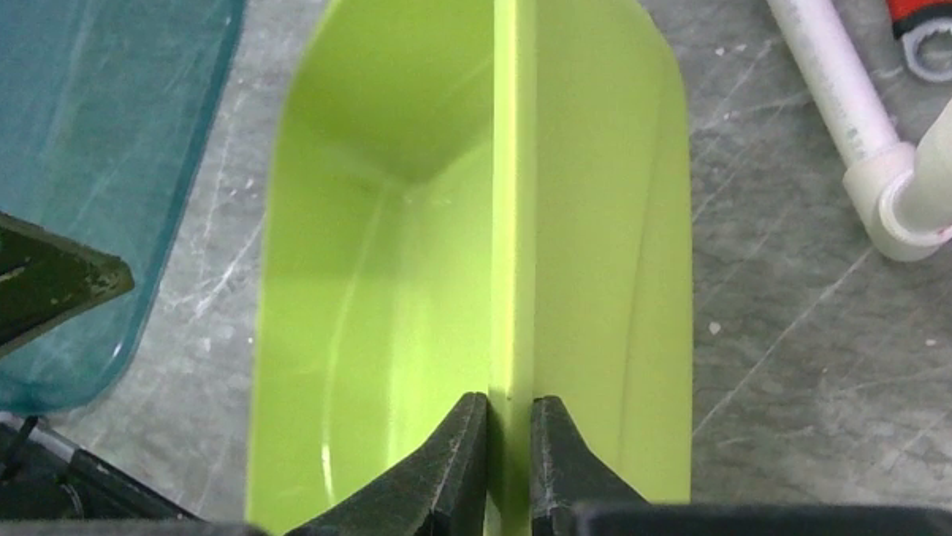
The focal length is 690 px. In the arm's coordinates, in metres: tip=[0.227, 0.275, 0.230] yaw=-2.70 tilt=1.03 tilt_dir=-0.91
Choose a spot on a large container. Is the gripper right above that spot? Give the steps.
Large container: pixel (460, 73)
Going straight down, the gripper lands at: (672, 409)
Error right in the image ≈ -0.064 m
Error up in the image ≈ 0.134 m
Image right, in the arm's axes = (cos(yaw), sin(yaw)) = (cos(-2.70), sin(-2.70)) = (-0.904, -0.427)
Image up, in the arm's axes = (-sin(yaw), cos(yaw)) = (0.427, -0.904)
Move = error right × image right + error up × image up = -0.064 × (-0.904, -0.427) + 0.134 × (0.427, -0.904) = (0.115, -0.094) m
New position = tip + move = (0.227, 0.275) + (0.115, -0.094) = (0.342, 0.181) m
Distance to move = √(0.115² + (-0.094)²) = 0.149 m
Lined up (within 0.02 m)? 0.149 ≥ 0.02, so no
